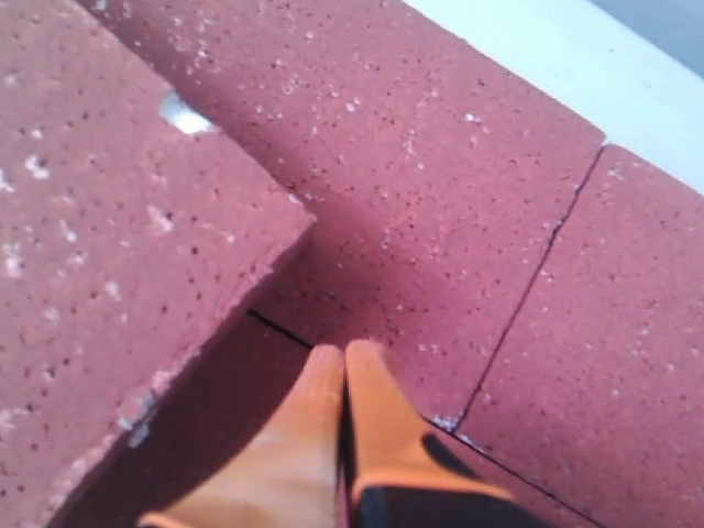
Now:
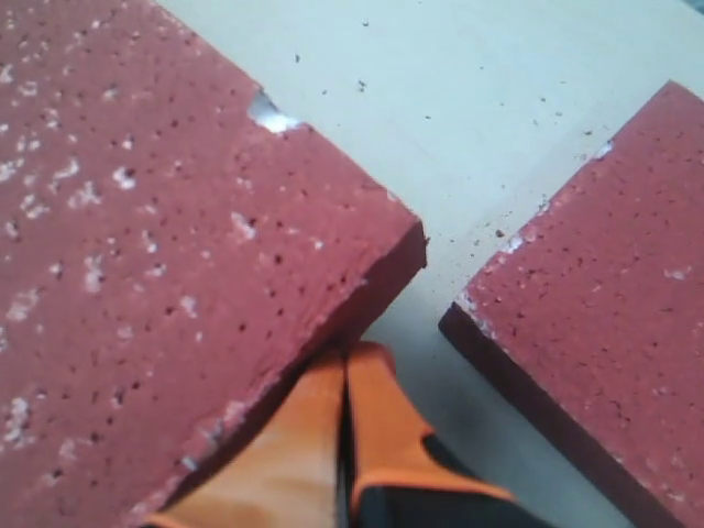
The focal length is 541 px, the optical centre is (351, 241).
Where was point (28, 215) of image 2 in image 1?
out of view
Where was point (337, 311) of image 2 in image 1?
moved
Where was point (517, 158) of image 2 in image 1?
out of view
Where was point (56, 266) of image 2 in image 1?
out of view
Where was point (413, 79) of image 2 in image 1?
out of view
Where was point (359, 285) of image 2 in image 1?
moved
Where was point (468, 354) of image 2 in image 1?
out of view
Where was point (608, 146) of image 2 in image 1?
out of view
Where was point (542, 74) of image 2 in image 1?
out of view
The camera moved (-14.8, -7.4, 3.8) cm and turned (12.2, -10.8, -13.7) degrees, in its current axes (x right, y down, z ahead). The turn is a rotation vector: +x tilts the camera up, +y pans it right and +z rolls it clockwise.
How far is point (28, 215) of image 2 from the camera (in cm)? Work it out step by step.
In image 1: out of view, so can't triangulate
Depth by eye ≈ 12.1 cm
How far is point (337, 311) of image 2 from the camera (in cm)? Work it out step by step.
In image 1: it moved, so can't triangulate
Depth by eye ≈ 11.1 cm
